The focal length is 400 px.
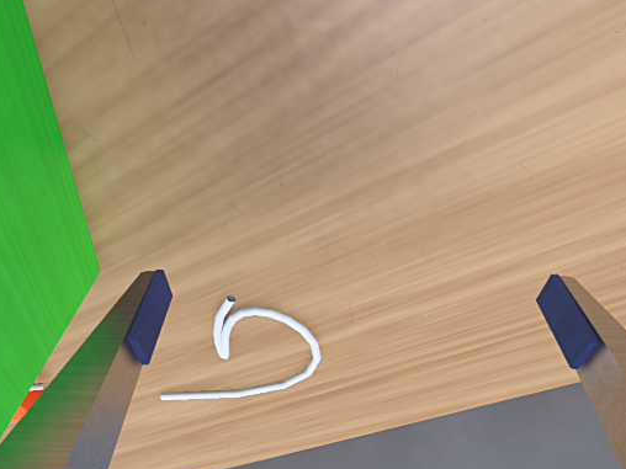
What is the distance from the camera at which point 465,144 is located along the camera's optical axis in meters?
0.159

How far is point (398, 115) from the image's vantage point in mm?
152

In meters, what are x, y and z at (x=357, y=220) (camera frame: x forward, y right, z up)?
(0.184, 0.021, 0.006)

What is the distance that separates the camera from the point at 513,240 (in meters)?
0.190

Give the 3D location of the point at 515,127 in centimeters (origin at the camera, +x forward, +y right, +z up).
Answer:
(15.4, 7.8, 4.1)

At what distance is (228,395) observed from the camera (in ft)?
0.899

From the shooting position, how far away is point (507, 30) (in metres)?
0.133

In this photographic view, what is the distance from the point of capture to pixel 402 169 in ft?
0.546

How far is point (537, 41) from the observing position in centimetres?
13.5

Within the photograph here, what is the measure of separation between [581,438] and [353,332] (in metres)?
0.325

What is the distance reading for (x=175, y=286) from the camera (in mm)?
213

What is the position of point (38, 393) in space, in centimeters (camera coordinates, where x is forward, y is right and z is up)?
(27.7, -19.0, -11.0)

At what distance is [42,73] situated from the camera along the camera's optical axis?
0.143 m

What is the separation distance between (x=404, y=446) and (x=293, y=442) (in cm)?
21.1
